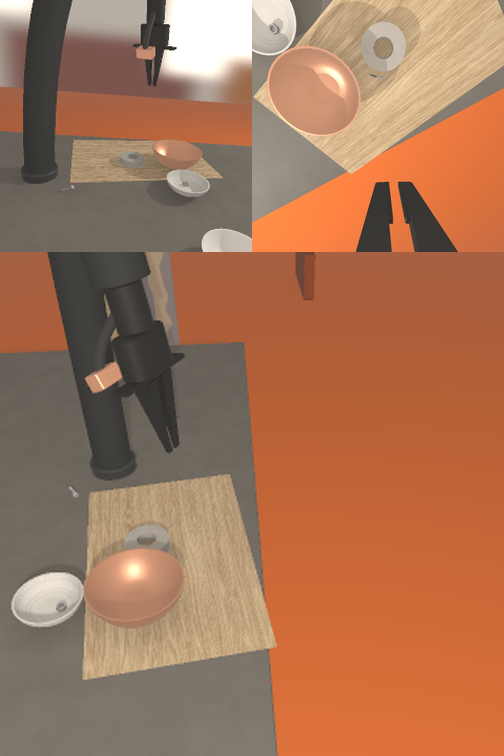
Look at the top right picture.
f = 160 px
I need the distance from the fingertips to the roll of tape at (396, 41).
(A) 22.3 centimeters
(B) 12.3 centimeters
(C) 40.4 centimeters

A

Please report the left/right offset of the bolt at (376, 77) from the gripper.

Left: 1.2 centimeters.

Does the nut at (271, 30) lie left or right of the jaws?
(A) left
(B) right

A

